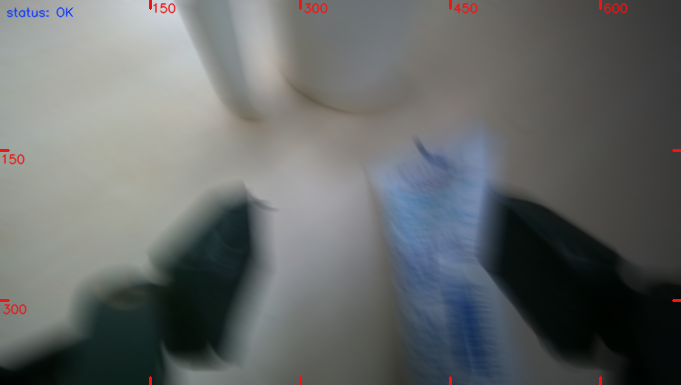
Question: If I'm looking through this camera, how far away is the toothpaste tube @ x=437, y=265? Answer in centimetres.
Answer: 13 centimeters

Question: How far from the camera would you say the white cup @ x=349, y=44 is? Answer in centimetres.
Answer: 15 centimeters

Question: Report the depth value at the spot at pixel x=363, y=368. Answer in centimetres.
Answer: 15 centimeters

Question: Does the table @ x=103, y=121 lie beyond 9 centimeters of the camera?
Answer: yep

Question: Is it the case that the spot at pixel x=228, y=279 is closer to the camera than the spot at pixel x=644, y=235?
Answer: yep

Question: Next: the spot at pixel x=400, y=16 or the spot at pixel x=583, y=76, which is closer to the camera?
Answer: the spot at pixel x=400, y=16

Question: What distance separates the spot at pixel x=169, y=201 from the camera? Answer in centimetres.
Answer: 17 centimeters

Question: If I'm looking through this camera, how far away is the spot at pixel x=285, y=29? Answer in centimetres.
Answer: 17 centimeters

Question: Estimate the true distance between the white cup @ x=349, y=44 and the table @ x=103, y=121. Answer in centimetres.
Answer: 14 centimeters

